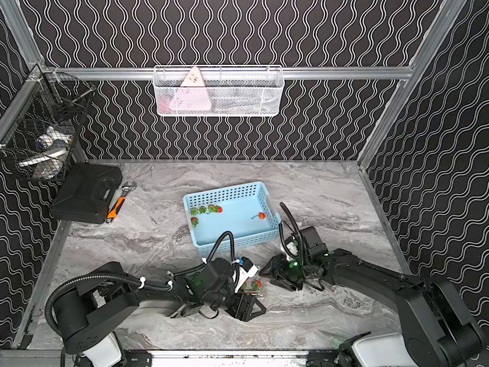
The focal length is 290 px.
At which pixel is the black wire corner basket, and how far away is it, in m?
(46, 118), 1.020 m
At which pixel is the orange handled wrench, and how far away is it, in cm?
(127, 187), 112.5 cm
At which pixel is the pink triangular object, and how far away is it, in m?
(193, 94), 0.875 m
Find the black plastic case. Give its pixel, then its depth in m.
(86, 193), 1.051 m
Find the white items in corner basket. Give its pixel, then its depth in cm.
(54, 145), 88.2 cm
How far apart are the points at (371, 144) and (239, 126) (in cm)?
52.8
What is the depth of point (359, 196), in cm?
111.5
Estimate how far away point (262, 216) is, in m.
1.041
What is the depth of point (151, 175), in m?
1.176
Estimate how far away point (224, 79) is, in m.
0.939
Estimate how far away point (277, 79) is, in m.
0.940
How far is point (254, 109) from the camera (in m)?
0.919
